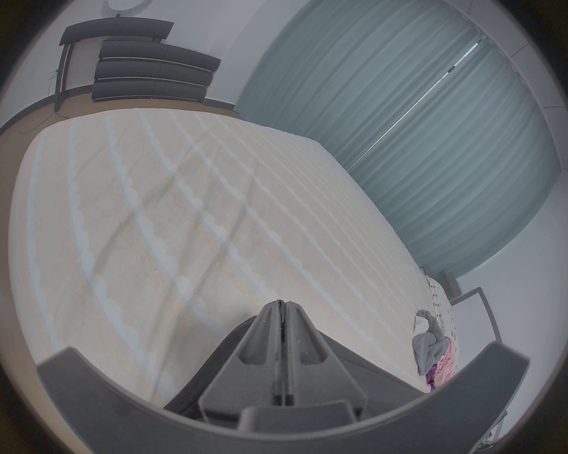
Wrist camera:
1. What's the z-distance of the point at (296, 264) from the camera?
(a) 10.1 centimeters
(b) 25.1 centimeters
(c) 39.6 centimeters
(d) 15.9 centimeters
(b) 25.1 centimeters
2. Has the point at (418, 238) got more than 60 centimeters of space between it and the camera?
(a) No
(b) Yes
(b) Yes
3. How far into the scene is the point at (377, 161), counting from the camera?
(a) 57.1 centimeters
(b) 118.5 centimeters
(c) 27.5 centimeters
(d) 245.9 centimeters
(b) 118.5 centimeters
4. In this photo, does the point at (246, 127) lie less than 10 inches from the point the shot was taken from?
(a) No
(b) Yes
(a) No
